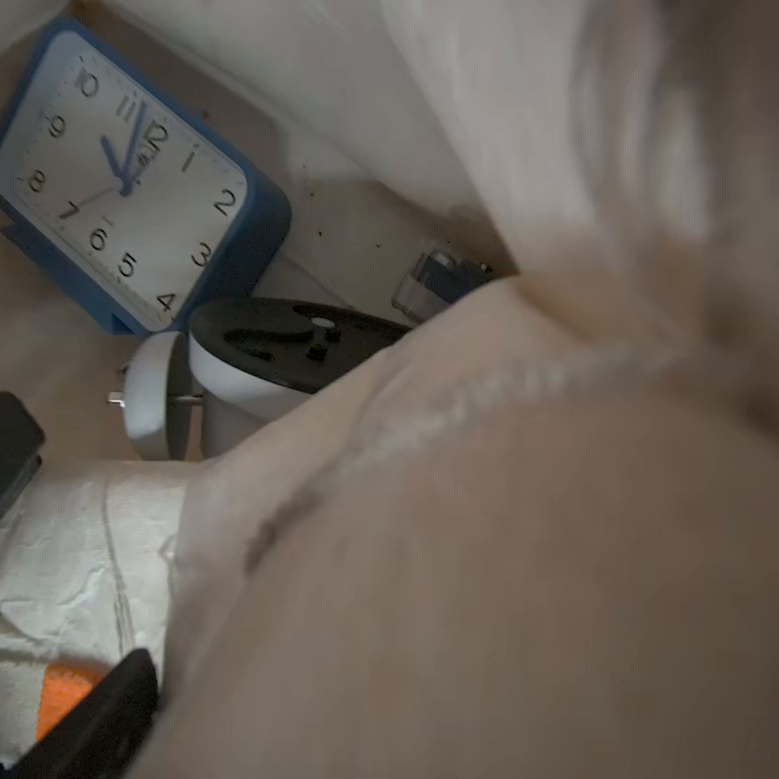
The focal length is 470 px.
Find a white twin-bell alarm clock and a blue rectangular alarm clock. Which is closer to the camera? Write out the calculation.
White twin-bell alarm clock: pixel (241, 393), depth ≈ 14.6 cm
Blue rectangular alarm clock: pixel (139, 188), depth ≈ 24.5 cm
Depths: 14.6 < 24.5
Closer to the camera: white twin-bell alarm clock
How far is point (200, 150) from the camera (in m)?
0.232
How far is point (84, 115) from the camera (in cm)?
24.8
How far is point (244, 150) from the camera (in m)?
0.253
